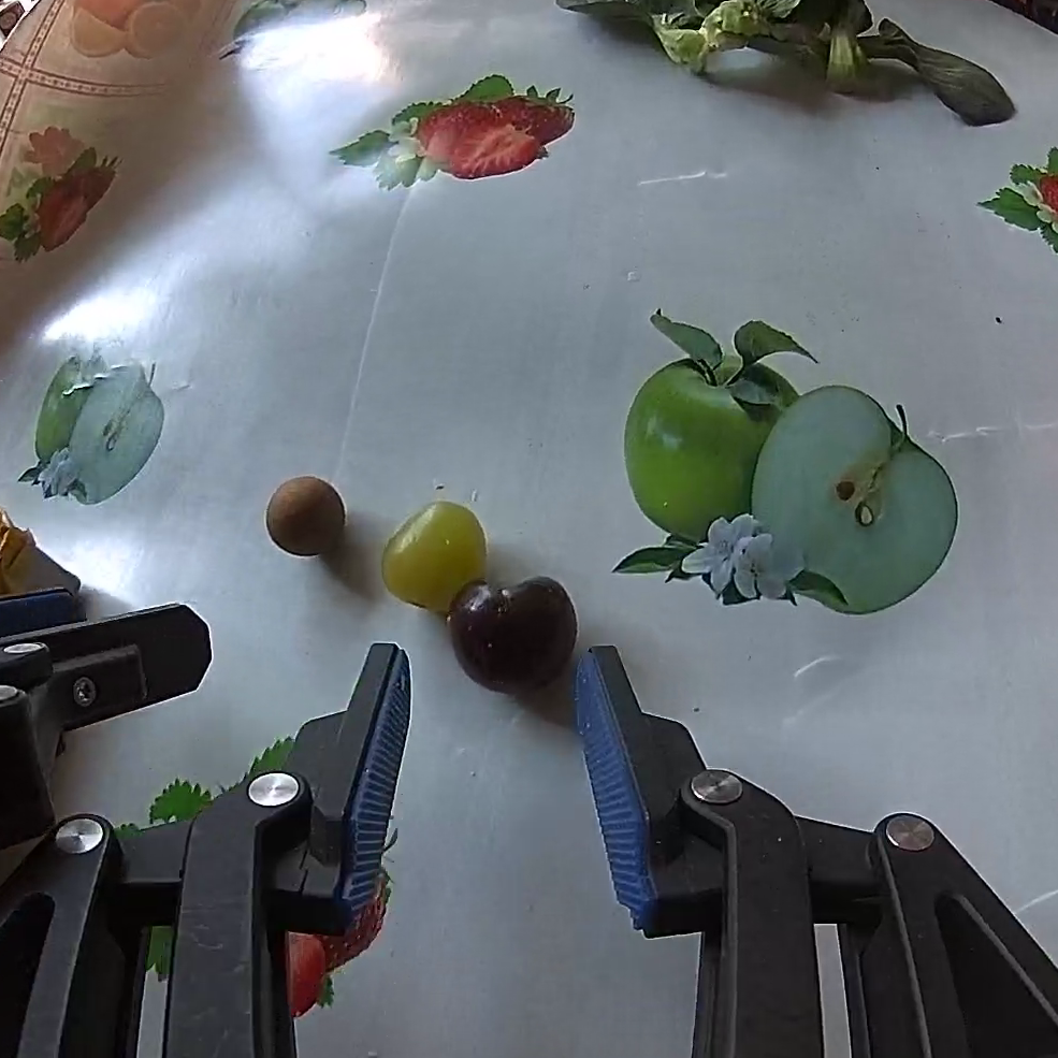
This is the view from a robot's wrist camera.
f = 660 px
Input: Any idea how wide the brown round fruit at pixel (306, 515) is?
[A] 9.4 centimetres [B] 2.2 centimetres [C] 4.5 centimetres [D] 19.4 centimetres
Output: [B] 2.2 centimetres
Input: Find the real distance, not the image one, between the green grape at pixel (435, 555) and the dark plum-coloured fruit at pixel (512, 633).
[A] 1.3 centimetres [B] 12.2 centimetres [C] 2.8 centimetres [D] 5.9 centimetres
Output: [C] 2.8 centimetres
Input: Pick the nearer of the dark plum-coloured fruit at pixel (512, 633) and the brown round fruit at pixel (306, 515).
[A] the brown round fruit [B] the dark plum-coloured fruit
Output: [B] the dark plum-coloured fruit
